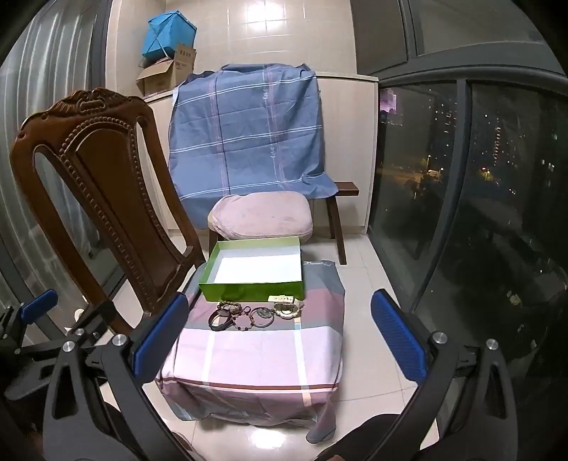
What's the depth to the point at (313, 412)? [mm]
That's 340 mm.
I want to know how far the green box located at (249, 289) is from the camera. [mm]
Roughly 535 mm.
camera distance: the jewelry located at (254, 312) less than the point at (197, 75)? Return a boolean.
True
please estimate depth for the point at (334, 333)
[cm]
Close to 45.9 cm.
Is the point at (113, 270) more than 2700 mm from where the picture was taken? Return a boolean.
False
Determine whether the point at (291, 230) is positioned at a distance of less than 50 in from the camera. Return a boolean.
True
